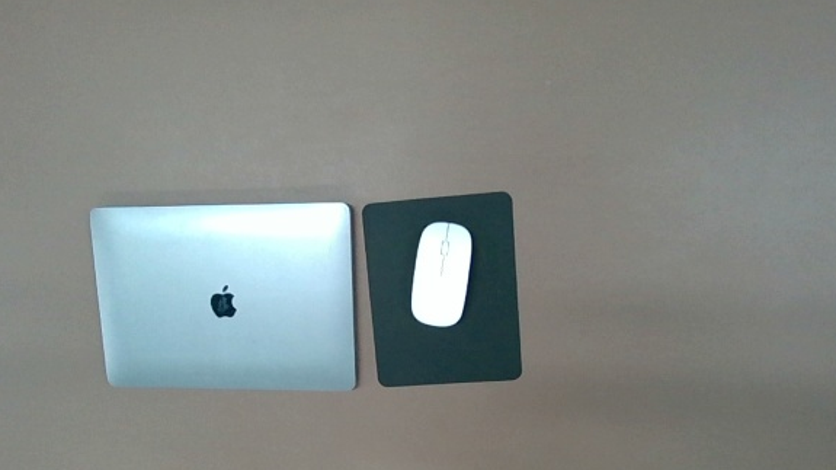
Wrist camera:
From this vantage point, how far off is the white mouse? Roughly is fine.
60 centimetres
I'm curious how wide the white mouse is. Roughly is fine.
6 centimetres
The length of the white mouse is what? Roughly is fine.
11 centimetres
